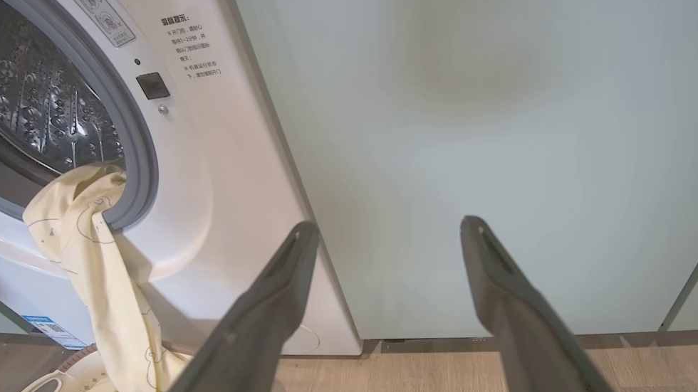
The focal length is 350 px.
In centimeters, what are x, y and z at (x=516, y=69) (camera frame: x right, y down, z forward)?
(12.4, -9.4, 24.4)

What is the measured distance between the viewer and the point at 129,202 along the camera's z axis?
42.7cm

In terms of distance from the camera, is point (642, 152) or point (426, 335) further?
point (426, 335)

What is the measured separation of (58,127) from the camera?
48.1 centimetres

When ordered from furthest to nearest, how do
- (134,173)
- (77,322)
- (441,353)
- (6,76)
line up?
(77,322) → (441,353) → (6,76) → (134,173)

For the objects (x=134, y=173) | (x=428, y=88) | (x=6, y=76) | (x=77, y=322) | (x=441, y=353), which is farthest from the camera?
(x=77, y=322)

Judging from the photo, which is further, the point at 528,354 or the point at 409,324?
the point at 409,324

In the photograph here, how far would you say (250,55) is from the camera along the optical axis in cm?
27.7

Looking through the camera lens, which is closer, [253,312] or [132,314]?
[253,312]

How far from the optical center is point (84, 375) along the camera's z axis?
54.8cm

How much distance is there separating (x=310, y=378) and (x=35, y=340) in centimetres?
64.4

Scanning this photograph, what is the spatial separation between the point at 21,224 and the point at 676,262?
813 mm

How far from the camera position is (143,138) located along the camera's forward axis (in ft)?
1.205

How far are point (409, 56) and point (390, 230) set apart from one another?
18.3 centimetres

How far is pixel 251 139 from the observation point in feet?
1.054

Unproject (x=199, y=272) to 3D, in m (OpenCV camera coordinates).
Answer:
(-0.187, 0.098, 0.466)

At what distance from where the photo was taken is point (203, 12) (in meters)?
0.256

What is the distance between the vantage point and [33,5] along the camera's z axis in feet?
0.946

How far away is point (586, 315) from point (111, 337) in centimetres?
61.2

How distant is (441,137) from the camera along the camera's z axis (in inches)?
11.43

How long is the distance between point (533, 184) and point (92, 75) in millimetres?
407

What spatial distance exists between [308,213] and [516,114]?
0.736 feet

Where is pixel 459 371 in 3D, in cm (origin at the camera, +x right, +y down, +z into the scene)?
(17.0, 27.4, 53.0)
